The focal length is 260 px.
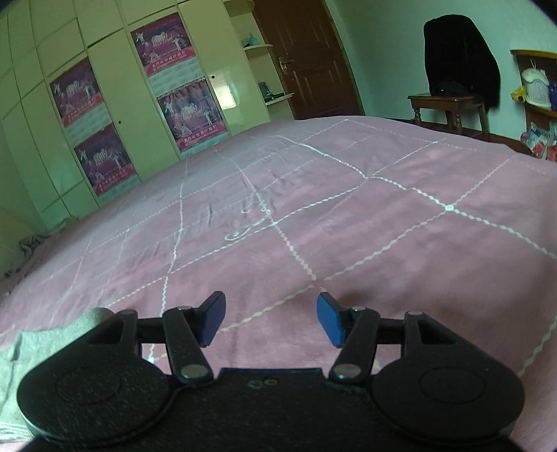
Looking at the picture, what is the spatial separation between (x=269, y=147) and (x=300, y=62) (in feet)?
6.981

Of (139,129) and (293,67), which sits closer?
(139,129)

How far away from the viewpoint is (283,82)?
2.201 meters

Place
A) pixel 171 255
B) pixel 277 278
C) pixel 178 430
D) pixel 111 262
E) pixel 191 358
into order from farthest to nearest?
pixel 111 262 → pixel 171 255 → pixel 277 278 → pixel 191 358 → pixel 178 430

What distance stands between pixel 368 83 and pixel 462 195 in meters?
2.668

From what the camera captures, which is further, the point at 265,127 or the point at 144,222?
the point at 265,127

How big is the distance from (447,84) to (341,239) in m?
1.763

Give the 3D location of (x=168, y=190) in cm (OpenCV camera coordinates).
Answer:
(-32.4, -14.2, 72.3)

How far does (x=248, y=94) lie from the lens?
1.761 m

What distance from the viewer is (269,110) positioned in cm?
215.5

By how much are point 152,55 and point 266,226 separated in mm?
1896

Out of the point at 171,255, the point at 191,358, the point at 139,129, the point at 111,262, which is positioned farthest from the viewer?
the point at 139,129

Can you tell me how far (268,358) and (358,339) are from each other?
0.108 m

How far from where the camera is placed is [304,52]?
210.8 centimetres

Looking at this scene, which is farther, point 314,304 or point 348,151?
point 348,151

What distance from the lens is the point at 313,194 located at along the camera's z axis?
1.192ft

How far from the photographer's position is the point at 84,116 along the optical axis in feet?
4.492

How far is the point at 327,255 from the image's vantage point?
0.778 ft

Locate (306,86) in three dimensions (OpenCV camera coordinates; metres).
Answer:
(0.310, -1.538, 2.288)

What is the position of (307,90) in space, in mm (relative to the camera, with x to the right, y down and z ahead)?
(318, -1503, 2310)

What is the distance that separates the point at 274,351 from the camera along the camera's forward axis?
16.7 cm

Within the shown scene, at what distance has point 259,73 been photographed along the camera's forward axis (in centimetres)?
207.3

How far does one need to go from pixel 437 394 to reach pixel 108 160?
2.109 metres
